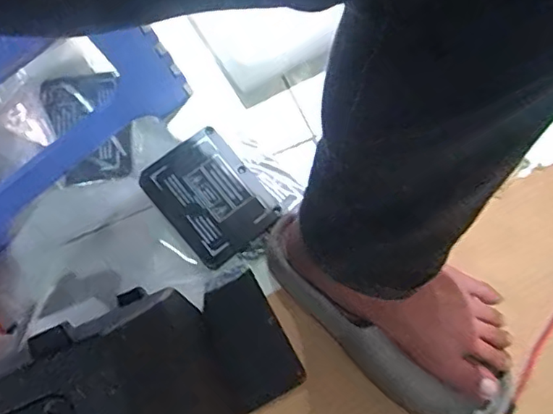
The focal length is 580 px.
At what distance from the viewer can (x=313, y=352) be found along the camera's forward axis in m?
0.589

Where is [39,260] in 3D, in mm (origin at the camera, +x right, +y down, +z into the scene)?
(-258, 59, 626)

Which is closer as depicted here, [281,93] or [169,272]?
[169,272]

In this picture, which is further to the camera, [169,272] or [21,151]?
[21,151]

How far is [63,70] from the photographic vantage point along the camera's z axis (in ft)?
2.276

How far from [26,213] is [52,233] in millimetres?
35

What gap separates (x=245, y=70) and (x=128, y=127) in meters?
0.153

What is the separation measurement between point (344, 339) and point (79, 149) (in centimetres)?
36.0

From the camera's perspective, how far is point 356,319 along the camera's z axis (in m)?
0.543

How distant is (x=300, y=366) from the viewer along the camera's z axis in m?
0.579

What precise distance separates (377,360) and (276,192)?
0.691 ft

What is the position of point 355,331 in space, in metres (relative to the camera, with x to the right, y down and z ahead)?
(0.075, 0.119, 0.548)

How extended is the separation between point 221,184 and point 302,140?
0.108 metres

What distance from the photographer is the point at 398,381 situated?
53.9 centimetres

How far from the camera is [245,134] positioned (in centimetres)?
67.6

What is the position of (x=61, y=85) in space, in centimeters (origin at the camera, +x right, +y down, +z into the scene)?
(-25.3, -14.4, 67.7)

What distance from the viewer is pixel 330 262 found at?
1.589ft

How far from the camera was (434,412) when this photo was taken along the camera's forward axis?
1.745 feet

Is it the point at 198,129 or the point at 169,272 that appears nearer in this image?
the point at 169,272

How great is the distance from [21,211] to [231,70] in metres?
0.287

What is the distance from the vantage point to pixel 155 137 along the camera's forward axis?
2.222ft
